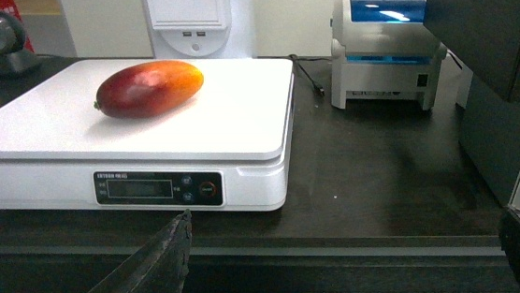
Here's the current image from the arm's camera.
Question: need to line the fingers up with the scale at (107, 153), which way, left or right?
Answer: Left, judging by the image.

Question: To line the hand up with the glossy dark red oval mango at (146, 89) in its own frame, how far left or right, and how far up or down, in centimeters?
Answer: Move 18.2cm left and 8.5cm down.

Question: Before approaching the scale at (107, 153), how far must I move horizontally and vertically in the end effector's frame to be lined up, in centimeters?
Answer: It's 20.6cm left and 12.6cm down.

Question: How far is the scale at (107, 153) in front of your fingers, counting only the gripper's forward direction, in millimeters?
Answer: 228mm forward.

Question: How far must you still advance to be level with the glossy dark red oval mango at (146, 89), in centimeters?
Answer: About 29.0cm, forward only.

